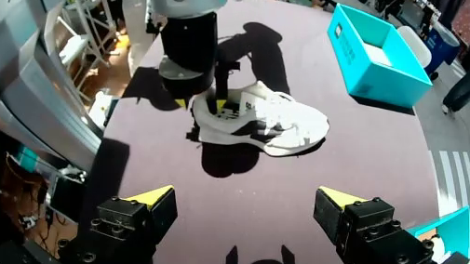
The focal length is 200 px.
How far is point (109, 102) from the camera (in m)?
0.878
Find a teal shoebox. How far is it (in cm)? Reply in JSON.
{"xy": [381, 69], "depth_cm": 42.7}
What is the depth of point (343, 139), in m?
0.448
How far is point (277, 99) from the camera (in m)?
0.384
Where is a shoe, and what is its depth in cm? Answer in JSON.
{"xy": [265, 118], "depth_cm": 35.4}
